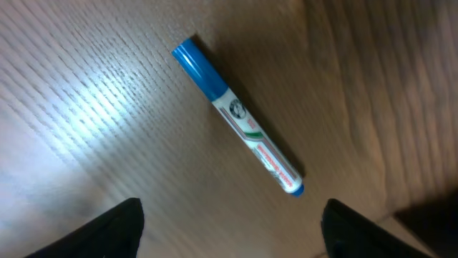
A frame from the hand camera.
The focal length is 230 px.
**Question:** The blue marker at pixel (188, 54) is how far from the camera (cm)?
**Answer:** Depth: 13.4 cm.

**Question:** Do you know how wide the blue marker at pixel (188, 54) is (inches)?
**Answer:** 0.5 in or so.

